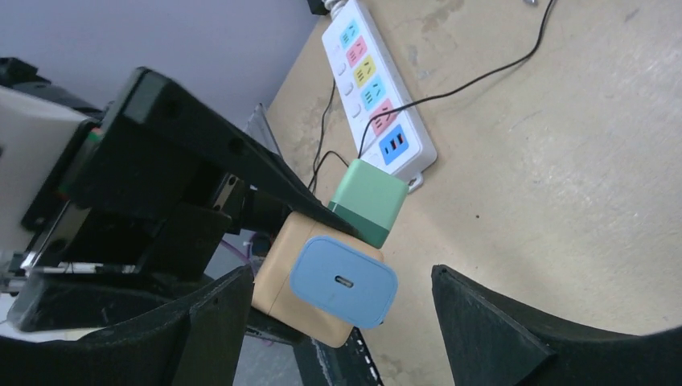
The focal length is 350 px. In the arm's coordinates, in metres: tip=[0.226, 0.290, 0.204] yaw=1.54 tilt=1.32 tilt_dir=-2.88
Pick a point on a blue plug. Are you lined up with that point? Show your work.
Blue plug: pixel (343, 281)
Where the gripper would land if lowered straight down: (343, 259)
Error right in the image ≈ 0.003 m
Error up in the image ≈ -0.010 m
Image right, in the arm's axes = (cos(yaw), sin(yaw)) = (cos(1.54), sin(1.54)) = (0.031, 1.000)
Image up, in the arm's axes = (-sin(yaw), cos(yaw)) = (-1.000, 0.031)
Move = error right × image right + error up × image up = 0.003 × (0.031, 1.000) + (-0.010) × (-1.000, 0.031) = (0.010, 0.003) m
Goal = tip + move = (0.226, 0.290) + (0.010, 0.003) = (0.236, 0.293) m
Length of the move = √(0.010² + 0.003²) = 0.010 m
Lined up (within 0.02 m)? 0.010 < 0.02, so yes
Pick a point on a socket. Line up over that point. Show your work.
Socket: pixel (277, 277)
Where the gripper would land if lowered straight down: (343, 259)
Error right in the image ≈ -0.045 m
Error up in the image ≈ -0.002 m
Image right, in the arm's axes = (cos(yaw), sin(yaw)) = (cos(1.54), sin(1.54)) = (0.031, 1.000)
Image up, in the arm's axes = (-sin(yaw), cos(yaw)) = (-1.000, 0.031)
Move = error right × image right + error up × image up = -0.045 × (0.031, 1.000) + (-0.002) × (-1.000, 0.031) = (0.001, -0.045) m
Goal = tip + move = (0.226, 0.290) + (0.001, -0.045) = (0.227, 0.245) m
Length of the move = √(0.001² + (-0.045)²) = 0.045 m
Lined up before the move (within 0.02 m)? 0.045 ≥ 0.02, so no
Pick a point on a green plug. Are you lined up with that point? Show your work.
Green plug: pixel (368, 199)
Where the gripper would land if lowered straight down: (343, 259)
Error right in the image ≈ -0.025 m, after correcting for the viewing angle (in raw pixels, the point is right of the landing spot)
Error up in the image ≈ 0.046 m
Image right, in the arm's axes = (cos(yaw), sin(yaw)) = (cos(1.54), sin(1.54)) = (0.031, 1.000)
Image up, in the arm's axes = (-sin(yaw), cos(yaw)) = (-1.000, 0.031)
Move = error right × image right + error up × image up = -0.025 × (0.031, 1.000) + 0.046 × (-1.000, 0.031) = (-0.047, -0.024) m
Goal = tip + move = (0.226, 0.290) + (-0.047, -0.024) = (0.179, 0.266) m
Length of the move = √((-0.047)² + (-0.024)²) = 0.053 m
Lined up (within 0.02 m)? 0.053 ≥ 0.02, so no
